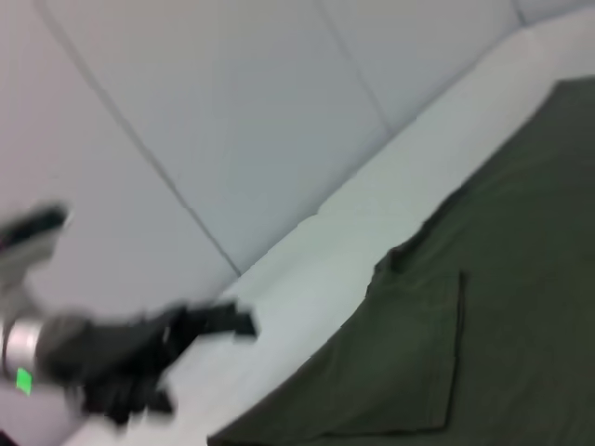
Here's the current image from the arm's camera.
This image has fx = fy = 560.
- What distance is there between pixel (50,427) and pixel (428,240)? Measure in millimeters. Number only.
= 604
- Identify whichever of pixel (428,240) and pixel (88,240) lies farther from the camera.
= pixel (88,240)
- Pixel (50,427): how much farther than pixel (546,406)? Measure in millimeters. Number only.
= 454
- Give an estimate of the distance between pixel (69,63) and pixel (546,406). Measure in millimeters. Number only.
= 727
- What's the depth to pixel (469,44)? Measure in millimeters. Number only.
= 1129
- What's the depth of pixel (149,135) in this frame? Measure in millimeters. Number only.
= 850
